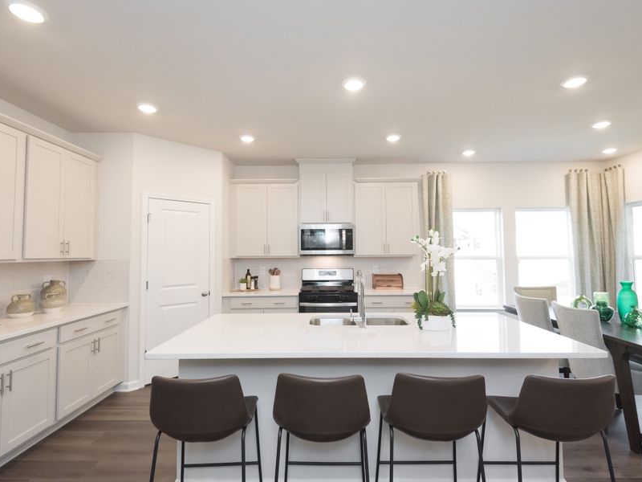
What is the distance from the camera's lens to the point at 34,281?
327cm

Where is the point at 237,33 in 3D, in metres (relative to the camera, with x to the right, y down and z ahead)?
(-0.49, -1.23, 2.07)

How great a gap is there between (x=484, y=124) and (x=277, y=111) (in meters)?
2.10

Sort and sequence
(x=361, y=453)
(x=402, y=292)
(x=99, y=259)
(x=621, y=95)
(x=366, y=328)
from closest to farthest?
(x=361, y=453)
(x=366, y=328)
(x=621, y=95)
(x=99, y=259)
(x=402, y=292)

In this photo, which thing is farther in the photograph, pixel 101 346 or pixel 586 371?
pixel 101 346

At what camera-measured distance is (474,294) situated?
5015mm

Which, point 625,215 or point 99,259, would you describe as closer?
point 99,259

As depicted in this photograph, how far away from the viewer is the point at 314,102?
3003mm

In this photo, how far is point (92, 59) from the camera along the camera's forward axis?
2.37 metres

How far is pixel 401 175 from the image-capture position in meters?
5.05

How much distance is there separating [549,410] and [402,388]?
2.21 ft

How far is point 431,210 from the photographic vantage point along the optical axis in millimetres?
4811

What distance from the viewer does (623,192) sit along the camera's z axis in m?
4.55

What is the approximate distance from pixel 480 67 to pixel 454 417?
2261 mm

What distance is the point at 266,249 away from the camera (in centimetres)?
473

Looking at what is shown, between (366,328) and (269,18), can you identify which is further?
(366,328)

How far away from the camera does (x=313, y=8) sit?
186 cm

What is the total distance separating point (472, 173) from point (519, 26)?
126 inches

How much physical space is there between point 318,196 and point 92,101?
2617 millimetres

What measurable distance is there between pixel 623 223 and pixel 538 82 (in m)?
3.20

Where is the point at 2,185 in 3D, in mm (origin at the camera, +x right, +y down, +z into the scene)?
(-2328, -403, 2616)

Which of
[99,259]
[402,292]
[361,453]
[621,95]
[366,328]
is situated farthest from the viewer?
[402,292]

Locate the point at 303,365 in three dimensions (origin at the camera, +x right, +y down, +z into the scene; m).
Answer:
(-0.10, 0.72, 2.04)
